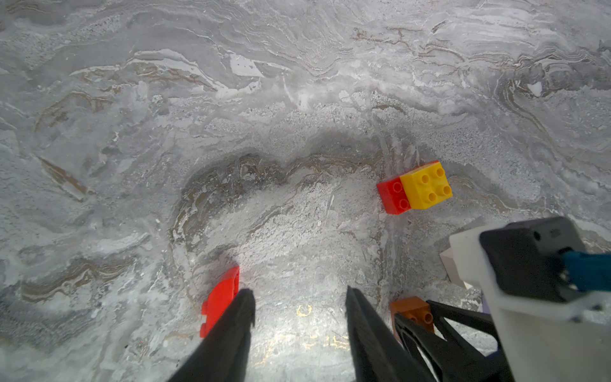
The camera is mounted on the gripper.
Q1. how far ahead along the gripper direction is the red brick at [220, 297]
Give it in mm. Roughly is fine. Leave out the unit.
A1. 48

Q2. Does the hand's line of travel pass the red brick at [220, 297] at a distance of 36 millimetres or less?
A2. nope

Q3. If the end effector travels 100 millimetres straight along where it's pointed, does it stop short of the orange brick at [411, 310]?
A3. nope

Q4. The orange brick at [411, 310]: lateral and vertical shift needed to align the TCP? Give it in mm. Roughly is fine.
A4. right 102, then down 101

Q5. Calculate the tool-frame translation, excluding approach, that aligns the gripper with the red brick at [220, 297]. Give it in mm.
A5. left 63, then down 63

